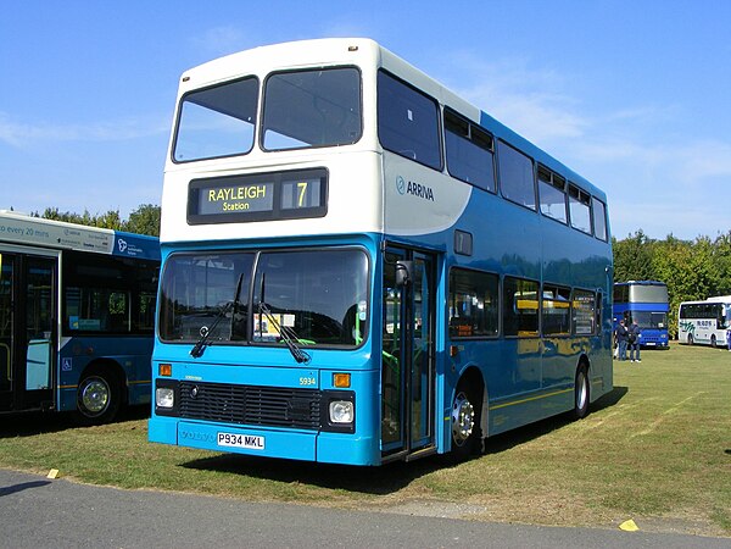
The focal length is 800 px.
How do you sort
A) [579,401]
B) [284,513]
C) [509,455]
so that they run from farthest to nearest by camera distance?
[579,401] → [509,455] → [284,513]

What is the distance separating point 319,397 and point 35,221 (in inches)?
245

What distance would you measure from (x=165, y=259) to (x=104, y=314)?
4639mm

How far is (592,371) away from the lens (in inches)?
626

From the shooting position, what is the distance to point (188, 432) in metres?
8.47

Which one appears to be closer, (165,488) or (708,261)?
(165,488)

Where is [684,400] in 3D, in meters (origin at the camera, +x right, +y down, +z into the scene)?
(6.93, 2.74, 17.48)

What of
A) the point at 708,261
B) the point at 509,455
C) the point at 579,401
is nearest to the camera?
the point at 509,455

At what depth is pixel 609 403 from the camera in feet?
58.3

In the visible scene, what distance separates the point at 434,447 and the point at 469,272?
2.20m

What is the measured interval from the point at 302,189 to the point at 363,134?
2.72ft

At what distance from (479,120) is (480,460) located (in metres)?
4.46

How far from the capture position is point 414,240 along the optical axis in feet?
28.2

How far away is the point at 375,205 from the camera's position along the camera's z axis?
7.84 m

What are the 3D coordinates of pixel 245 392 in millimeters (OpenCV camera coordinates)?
(-1219, 1195, 8172)

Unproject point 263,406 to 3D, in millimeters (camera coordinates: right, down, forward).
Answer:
(-1022, 1328, 8078)

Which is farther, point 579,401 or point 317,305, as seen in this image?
point 579,401

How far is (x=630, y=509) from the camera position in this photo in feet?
25.0

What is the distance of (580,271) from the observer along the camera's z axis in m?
14.9

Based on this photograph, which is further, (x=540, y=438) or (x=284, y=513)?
(x=540, y=438)

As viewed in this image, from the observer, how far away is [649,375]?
26.1 meters

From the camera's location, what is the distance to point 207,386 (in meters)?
8.41

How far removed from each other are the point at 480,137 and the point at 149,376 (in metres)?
7.15
